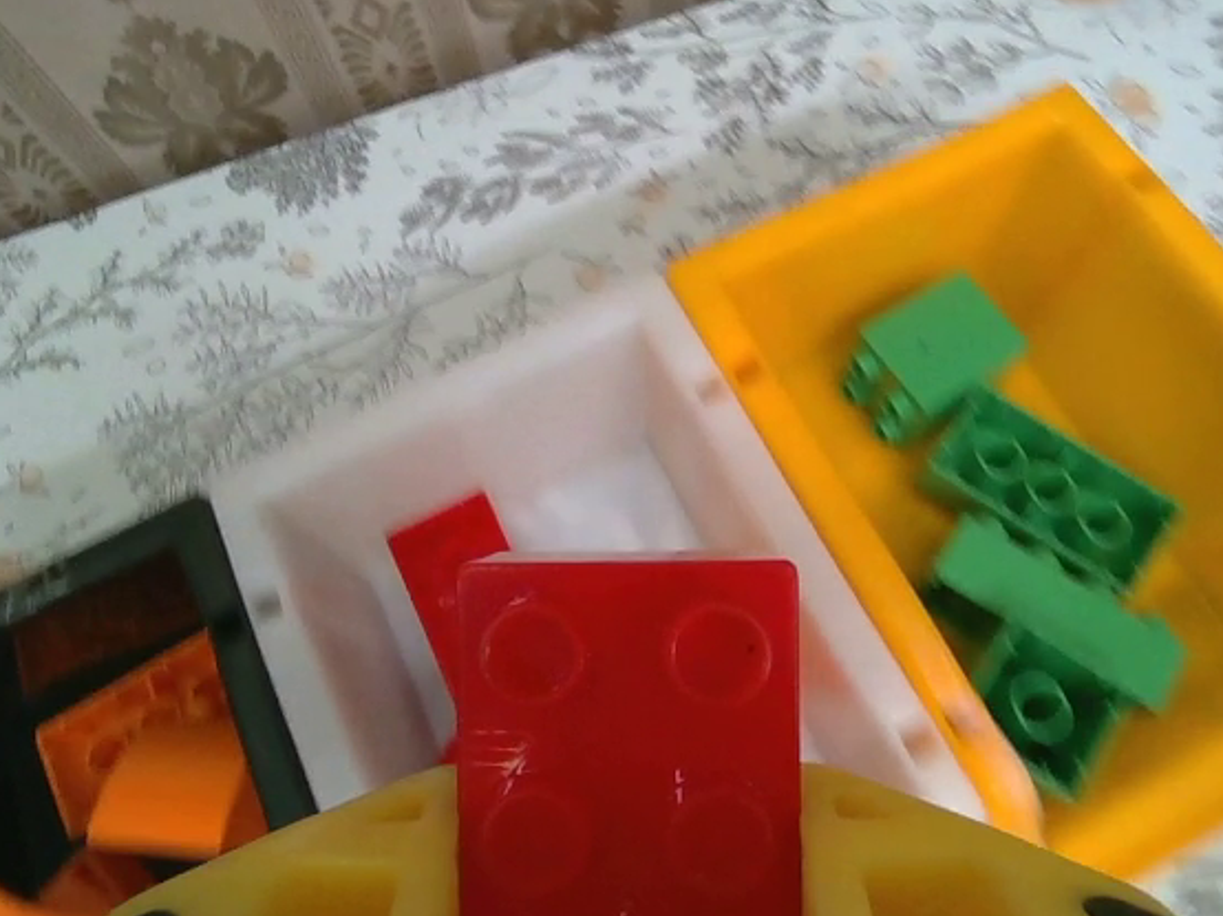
(1) To reach the orange lego at (175, 797), does the green brick at (998, 577) need to go left or right, judging by the image?
Solution: left
(2) Given that the green lego at (937, 345) won't move, must the orange lego at (175, 797) go left or right to reach it?
Solution: right
(3) Can you confirm whether the green lego at (937, 345) is narrower than 2 centimetres?
Solution: no
(4) On the screen, to get to the orange lego at (175, 797), which vertical direction does the green brick at (998, 577) need to take?
Solution: down
